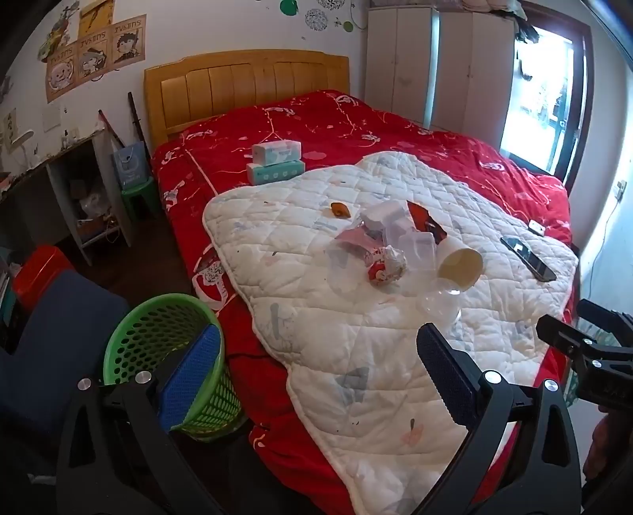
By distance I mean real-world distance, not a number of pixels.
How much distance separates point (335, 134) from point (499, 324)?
3.967 ft

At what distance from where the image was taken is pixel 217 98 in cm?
136.2

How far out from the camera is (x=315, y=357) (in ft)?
0.85

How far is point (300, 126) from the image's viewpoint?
1.31m

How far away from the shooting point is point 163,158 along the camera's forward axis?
1093 mm

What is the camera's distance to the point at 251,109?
136.0 cm

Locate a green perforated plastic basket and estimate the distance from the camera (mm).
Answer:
(166, 344), 456 mm

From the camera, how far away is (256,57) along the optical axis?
1.34 meters

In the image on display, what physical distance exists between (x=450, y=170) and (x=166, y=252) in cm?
148.1

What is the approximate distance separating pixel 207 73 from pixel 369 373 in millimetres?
1894

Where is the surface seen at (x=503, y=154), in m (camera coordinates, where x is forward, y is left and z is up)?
(1.458, -1.523, 0.838)

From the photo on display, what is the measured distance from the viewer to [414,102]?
1.80 metres

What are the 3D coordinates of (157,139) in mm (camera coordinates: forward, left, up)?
(1264, 1106, 799)

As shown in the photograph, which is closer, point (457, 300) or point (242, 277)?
point (457, 300)

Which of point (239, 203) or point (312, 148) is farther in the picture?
point (312, 148)

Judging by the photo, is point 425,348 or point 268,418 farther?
point 268,418

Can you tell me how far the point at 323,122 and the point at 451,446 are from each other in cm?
165.0

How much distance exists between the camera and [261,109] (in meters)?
1.36
